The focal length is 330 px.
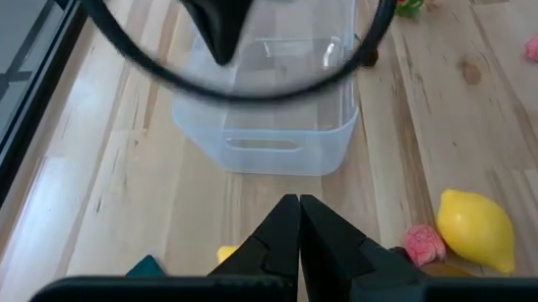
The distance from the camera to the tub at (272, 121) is 33 centimetres.
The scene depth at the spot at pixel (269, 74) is 36 centimetres.
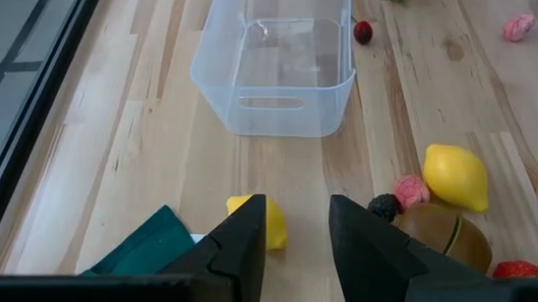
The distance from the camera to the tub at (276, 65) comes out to 38 centimetres.
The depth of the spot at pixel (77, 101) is 40 centimetres.
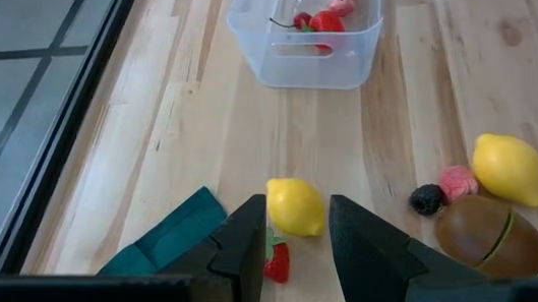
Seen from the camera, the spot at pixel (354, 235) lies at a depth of 8 centimetres.
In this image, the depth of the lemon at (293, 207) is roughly 26 centimetres.
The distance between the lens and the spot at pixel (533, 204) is 24 centimetres.
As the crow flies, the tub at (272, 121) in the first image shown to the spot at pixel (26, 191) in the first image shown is 26 centimetres.
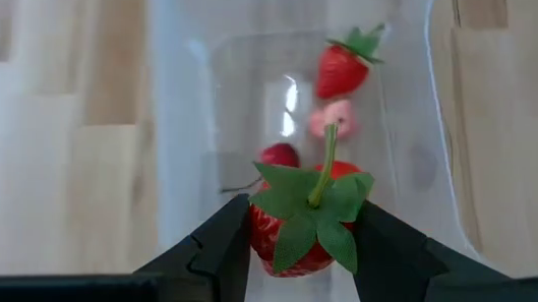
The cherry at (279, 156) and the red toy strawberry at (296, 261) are 11 centimetres apart.
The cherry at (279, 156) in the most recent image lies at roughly 20 centimetres from the camera.
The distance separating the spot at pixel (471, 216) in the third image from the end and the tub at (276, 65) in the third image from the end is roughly 25 centimetres.
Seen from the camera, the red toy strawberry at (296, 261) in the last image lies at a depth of 9 centimetres.
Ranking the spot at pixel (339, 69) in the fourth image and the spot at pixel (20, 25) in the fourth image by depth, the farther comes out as the spot at pixel (20, 25) in the fourth image.
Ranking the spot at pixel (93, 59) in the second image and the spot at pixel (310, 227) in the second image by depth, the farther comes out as the spot at pixel (93, 59) in the second image.
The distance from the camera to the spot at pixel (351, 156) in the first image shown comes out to 30 centimetres.
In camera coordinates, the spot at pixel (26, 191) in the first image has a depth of 34 centimetres.
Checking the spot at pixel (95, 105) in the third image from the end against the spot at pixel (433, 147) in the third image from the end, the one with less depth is the spot at pixel (433, 147) in the third image from the end.
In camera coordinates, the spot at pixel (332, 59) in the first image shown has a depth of 36 centimetres.
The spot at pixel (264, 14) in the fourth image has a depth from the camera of 23 centimetres.
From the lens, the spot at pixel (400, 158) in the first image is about 29 centimetres away.
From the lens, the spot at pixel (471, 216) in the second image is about 27 centimetres away.
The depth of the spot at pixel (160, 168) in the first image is 32 centimetres.
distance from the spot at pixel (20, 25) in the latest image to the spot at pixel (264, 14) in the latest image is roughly 17 centimetres
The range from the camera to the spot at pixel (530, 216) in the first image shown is 25 centimetres.
